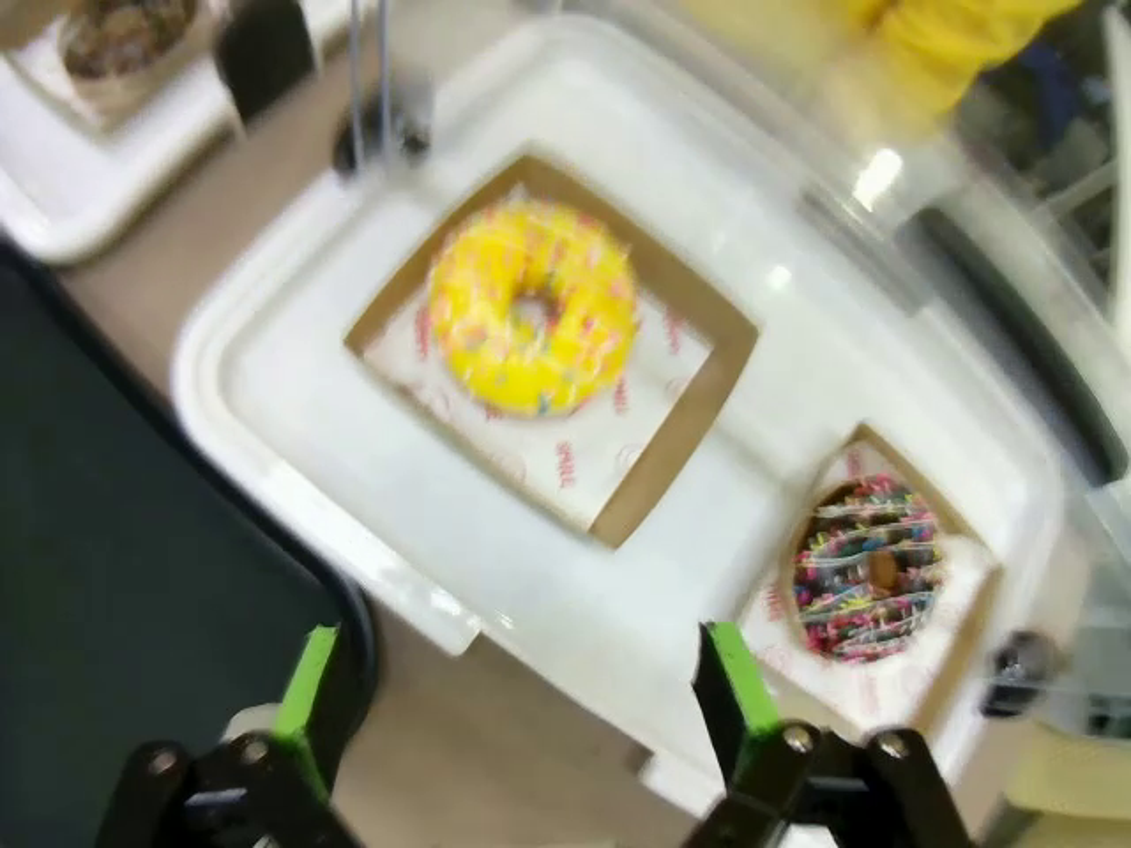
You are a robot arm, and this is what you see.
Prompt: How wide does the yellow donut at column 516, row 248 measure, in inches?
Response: around 3.4 inches

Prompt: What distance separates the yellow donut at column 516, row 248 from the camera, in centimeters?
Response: around 26.2 centimeters

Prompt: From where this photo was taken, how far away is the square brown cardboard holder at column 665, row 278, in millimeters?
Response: around 297 millimeters

